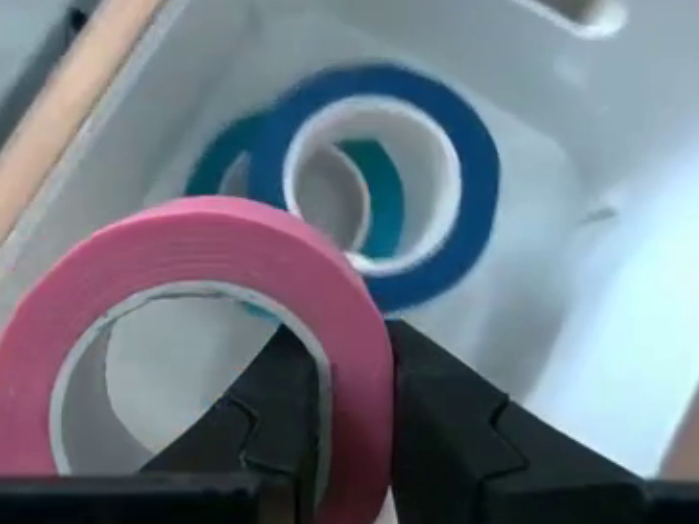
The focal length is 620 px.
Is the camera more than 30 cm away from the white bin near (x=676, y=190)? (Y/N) N
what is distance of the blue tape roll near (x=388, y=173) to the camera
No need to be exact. ~16 cm
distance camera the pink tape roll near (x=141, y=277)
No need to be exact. ~8 cm
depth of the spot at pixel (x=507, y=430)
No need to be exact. ~7 cm
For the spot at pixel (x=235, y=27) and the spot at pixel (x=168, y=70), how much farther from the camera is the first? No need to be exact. ~3 cm
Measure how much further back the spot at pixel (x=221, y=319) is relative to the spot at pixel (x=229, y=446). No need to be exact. ~13 cm
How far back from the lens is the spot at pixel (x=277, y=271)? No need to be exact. ~9 cm
